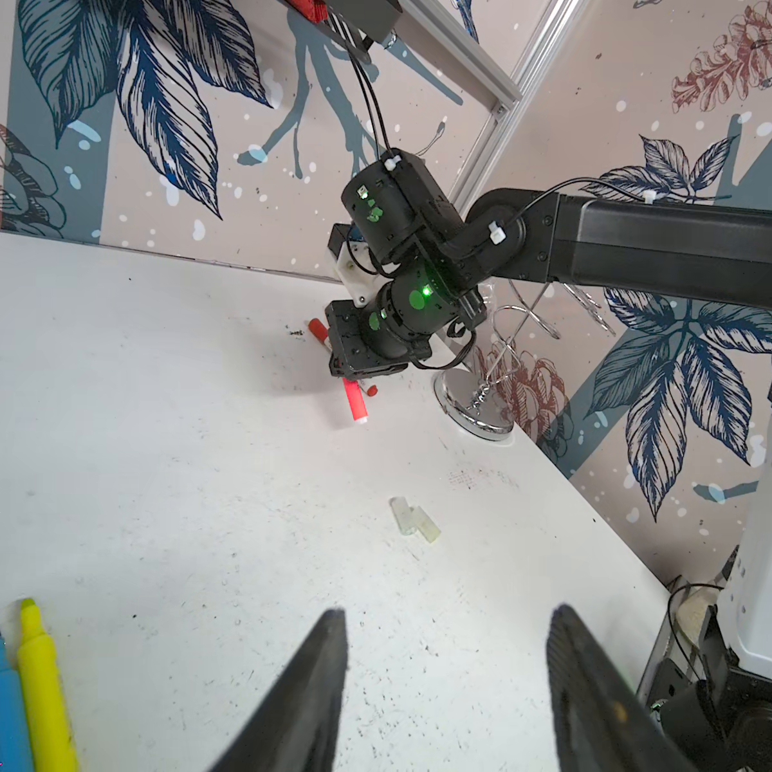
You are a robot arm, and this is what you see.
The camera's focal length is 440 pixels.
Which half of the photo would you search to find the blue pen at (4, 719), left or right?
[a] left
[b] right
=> [a]
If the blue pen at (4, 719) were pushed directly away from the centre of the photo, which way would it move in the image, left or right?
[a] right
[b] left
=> [b]
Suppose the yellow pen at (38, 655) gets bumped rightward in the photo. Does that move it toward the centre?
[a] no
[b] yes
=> [b]
